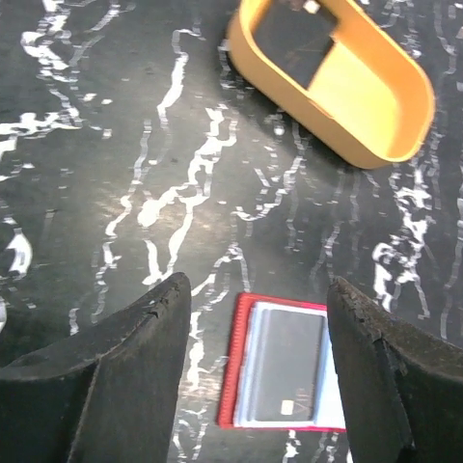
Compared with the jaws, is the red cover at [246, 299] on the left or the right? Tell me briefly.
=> Looks like left.
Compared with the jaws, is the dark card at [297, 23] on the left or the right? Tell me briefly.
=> Looks like right.
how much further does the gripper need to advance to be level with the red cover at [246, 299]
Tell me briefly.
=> Close to 0.091 m.
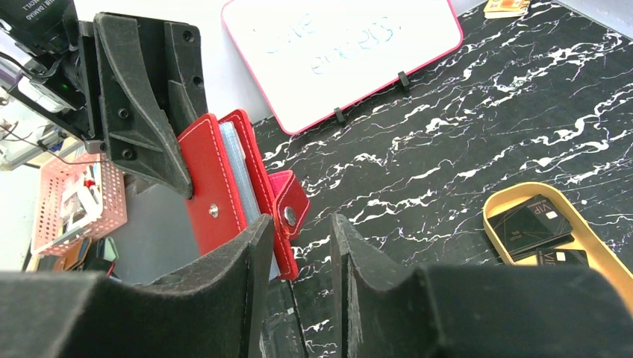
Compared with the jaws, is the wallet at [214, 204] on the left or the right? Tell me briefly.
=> Looks like left.
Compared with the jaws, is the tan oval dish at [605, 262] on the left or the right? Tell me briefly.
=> Looks like right.
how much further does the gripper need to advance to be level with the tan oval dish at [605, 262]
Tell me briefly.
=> Close to 0.085 m.
